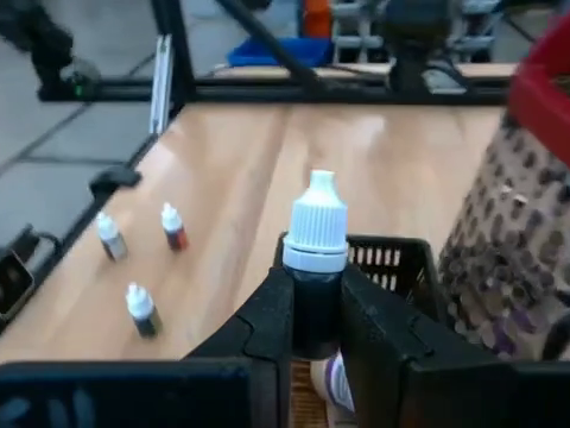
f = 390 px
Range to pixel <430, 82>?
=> around 59.8 cm
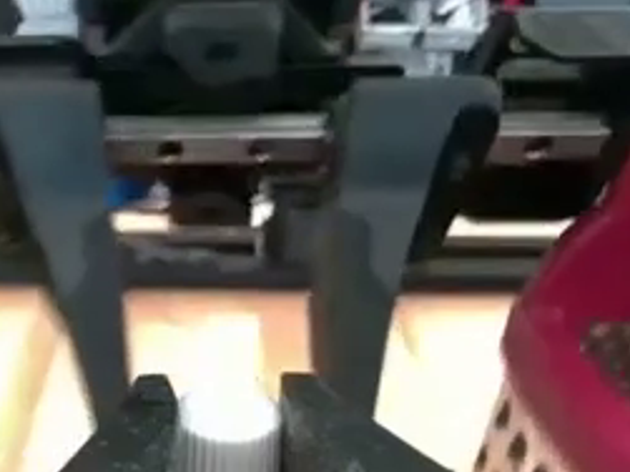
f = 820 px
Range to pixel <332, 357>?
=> around 14.7 cm
